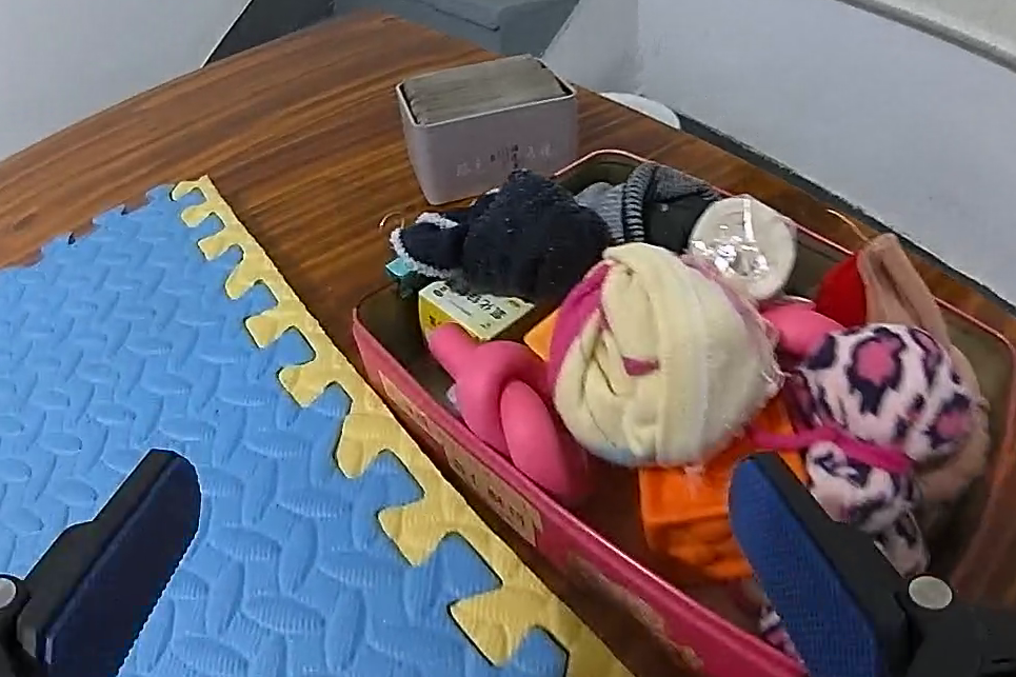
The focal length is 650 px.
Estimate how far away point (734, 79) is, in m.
1.32
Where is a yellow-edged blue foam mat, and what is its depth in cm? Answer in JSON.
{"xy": [52, 422], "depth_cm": 27.6}
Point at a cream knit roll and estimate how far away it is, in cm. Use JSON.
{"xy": [650, 367], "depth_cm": 17.0}
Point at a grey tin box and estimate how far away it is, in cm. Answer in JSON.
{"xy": [491, 141], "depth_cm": 40.6}
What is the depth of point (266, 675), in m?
0.18
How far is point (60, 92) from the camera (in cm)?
159.0
